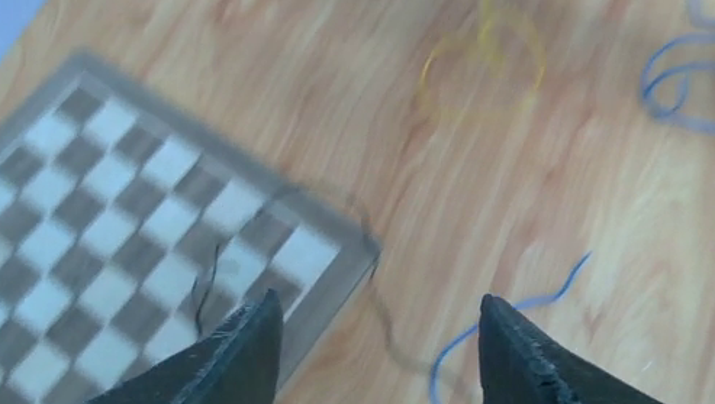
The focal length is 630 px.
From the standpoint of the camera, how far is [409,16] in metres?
0.517

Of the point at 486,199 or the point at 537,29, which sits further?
the point at 537,29

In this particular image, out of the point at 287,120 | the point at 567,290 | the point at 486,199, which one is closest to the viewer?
the point at 567,290

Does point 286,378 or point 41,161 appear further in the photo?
point 41,161

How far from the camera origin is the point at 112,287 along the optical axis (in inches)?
16.16

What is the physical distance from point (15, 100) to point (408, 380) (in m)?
0.375

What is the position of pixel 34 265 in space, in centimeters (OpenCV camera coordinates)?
(-21.4, 4.3, 42.1)

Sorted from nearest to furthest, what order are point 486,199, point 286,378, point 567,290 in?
point 286,378
point 567,290
point 486,199

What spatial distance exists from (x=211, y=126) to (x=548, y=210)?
259 millimetres

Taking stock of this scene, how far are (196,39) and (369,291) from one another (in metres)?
0.256

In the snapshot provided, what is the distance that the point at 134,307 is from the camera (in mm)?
404

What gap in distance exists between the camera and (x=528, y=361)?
0.102m

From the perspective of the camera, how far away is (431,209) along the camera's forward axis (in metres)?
0.446

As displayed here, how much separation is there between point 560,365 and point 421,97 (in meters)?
0.401

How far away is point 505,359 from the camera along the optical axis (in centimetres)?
11.9

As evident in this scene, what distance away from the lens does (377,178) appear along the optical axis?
45.8 cm

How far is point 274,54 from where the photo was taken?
510mm

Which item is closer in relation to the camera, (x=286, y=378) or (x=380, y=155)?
(x=286, y=378)

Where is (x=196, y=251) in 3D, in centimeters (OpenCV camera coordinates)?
(-10.6, 3.3, 41.7)

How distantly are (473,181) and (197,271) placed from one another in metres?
0.201

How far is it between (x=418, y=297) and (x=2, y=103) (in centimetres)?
36.0

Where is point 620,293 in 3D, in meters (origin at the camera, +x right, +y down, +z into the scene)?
(0.177, 0.062, 0.412)

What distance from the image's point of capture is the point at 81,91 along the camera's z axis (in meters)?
0.477
